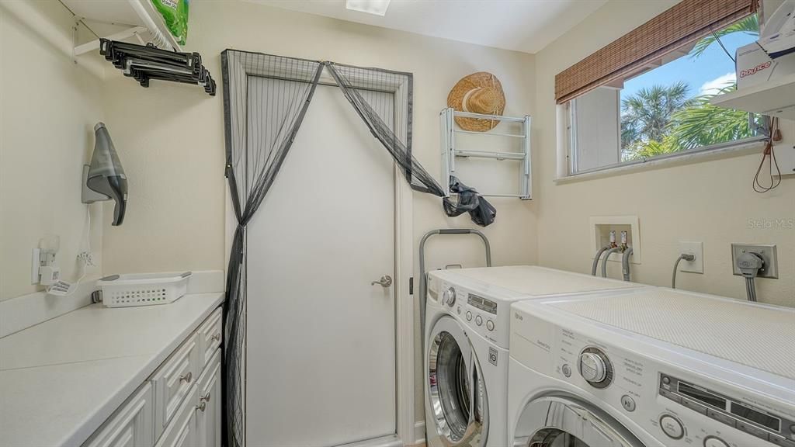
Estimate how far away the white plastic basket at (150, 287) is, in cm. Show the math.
Edges: (98, 290), (188, 285)
Physical span: about 36.6 cm
Span in pixels = sqrt((188 - 98)^2 + (290 - 285)^2) = 90 px
Focal length: about 310 px
Depth = focal length * physical span / span in pixels = 310 * 36.6 / 90 = 126.1 cm
